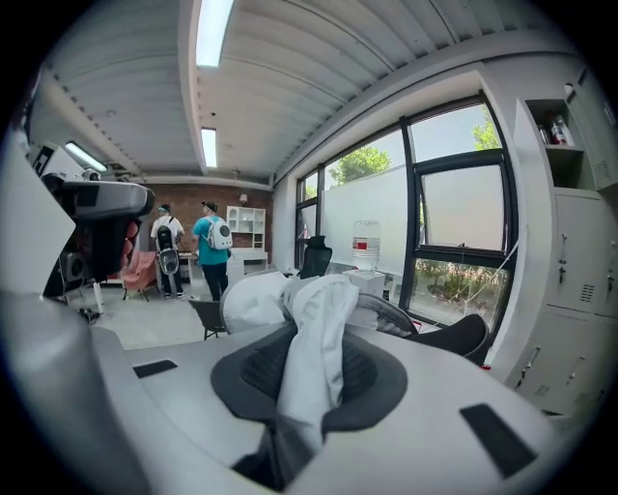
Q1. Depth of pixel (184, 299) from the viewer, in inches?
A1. 89.5 inches

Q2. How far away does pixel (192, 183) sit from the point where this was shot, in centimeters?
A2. 325.8 centimeters

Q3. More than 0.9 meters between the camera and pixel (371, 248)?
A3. yes

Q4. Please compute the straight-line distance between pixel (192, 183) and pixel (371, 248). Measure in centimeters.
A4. 470.9 centimeters

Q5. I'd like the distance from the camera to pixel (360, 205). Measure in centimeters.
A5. 214.7 centimeters

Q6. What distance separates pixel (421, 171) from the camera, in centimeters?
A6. 124.1 centimeters

